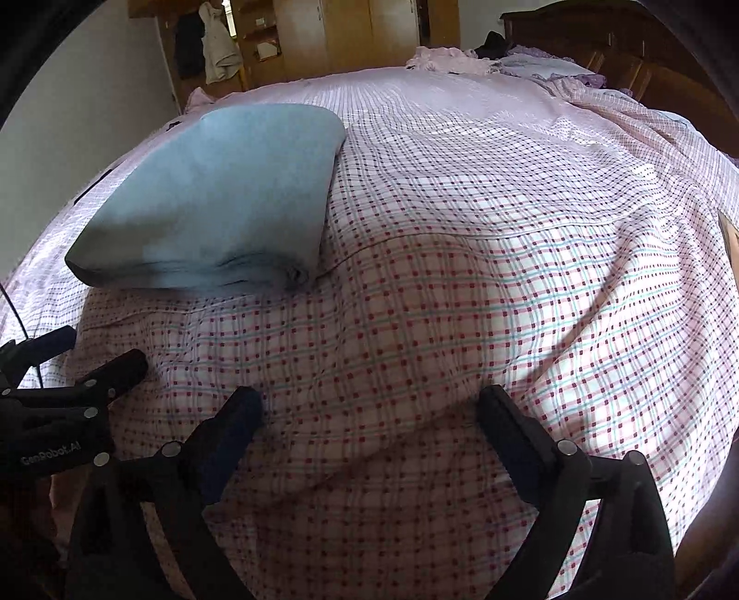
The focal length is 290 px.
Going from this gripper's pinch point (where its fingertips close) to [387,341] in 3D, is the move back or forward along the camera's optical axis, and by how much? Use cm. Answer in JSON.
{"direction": "back", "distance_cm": 2.7}

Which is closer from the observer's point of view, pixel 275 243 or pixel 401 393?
pixel 401 393

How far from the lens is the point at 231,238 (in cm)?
12.2

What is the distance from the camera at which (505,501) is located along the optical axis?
74mm

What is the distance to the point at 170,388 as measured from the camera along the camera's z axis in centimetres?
10.3

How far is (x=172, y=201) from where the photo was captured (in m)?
0.140

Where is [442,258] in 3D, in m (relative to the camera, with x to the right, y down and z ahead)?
(0.030, -0.022, 0.115)

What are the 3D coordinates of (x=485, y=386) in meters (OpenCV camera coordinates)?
(0.045, 0.030, 0.103)

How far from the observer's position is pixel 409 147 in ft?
0.718

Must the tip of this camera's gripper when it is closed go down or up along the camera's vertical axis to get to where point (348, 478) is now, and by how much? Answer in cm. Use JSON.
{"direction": "down", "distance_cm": 2.1}

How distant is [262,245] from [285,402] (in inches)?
2.73

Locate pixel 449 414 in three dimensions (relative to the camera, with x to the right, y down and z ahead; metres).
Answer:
(0.029, 0.038, 0.096)

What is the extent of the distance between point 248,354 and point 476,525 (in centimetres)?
11.0

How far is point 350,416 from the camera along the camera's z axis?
96 mm

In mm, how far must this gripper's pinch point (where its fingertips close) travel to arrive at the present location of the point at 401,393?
35

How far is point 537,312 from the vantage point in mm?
109

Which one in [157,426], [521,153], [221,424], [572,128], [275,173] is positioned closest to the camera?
[221,424]

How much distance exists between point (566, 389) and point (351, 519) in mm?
97

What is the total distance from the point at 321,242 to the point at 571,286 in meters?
0.126

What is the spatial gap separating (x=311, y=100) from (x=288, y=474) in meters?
0.634

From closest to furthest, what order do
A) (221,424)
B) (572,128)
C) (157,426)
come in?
1. (221,424)
2. (157,426)
3. (572,128)

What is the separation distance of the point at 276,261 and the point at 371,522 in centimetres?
11.0

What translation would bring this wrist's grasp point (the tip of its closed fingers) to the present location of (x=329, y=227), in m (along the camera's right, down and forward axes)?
(-0.022, -0.079, 0.010)

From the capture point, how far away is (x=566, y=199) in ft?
0.507

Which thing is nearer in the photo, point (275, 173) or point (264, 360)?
point (264, 360)

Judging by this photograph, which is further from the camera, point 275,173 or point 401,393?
point 275,173

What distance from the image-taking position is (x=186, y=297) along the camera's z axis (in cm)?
13.0
